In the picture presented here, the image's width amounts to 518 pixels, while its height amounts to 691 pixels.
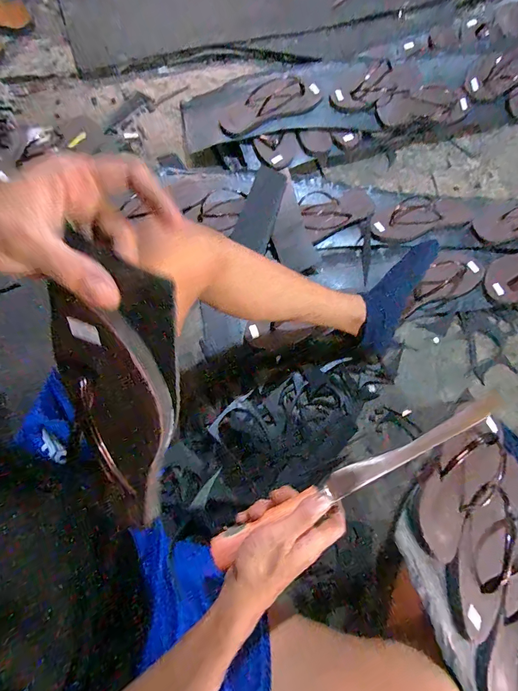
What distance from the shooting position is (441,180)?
2.628 ft

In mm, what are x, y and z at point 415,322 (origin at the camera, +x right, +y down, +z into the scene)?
(302, -44, 659)

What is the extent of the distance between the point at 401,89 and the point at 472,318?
1.845ft

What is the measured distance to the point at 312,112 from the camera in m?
0.769

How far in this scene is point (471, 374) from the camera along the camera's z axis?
2.102 feet

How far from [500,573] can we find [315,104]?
895mm

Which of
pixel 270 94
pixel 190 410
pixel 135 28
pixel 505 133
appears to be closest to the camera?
pixel 190 410

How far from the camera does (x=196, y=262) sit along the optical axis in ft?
1.328

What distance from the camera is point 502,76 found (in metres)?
0.816

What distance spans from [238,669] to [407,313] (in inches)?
23.12

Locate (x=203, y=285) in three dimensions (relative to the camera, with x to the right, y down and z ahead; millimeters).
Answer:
(-71, -76, 436)

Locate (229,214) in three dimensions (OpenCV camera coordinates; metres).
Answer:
(-0.059, -0.266, 0.696)

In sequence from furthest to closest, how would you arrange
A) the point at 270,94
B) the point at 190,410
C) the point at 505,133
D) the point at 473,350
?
the point at 505,133 → the point at 270,94 → the point at 473,350 → the point at 190,410

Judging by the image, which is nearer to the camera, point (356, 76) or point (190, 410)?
point (190, 410)

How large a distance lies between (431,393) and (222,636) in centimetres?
50.5

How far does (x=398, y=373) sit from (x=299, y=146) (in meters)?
0.542

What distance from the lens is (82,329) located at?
0.688 feet

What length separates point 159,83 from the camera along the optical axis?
833 millimetres

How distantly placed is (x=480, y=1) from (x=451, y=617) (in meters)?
1.463

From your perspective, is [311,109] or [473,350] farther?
[311,109]

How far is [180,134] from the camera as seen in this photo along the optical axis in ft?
2.644

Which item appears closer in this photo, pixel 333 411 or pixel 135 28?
pixel 333 411

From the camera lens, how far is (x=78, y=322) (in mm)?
206
